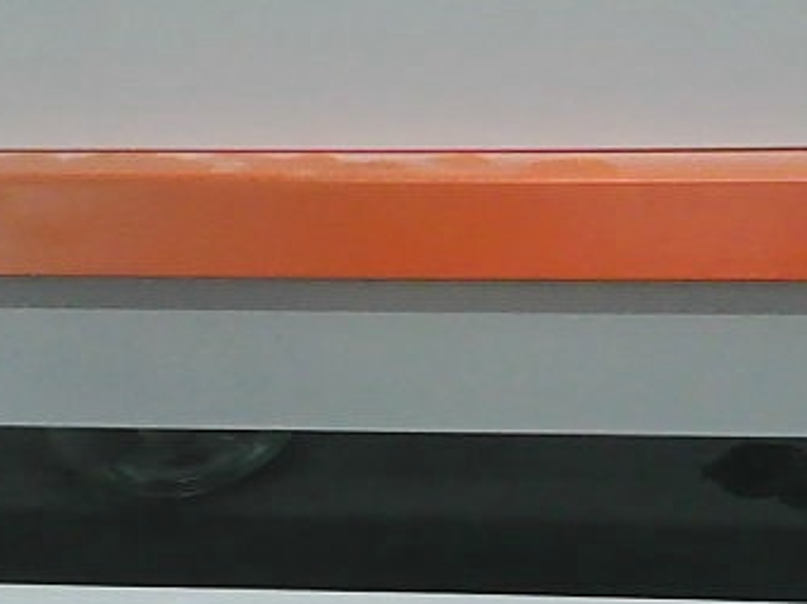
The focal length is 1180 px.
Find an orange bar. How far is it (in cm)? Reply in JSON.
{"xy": [803, 213], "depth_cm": 22.2}
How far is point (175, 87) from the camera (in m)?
0.244
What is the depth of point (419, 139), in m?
0.244
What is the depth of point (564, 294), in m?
0.242
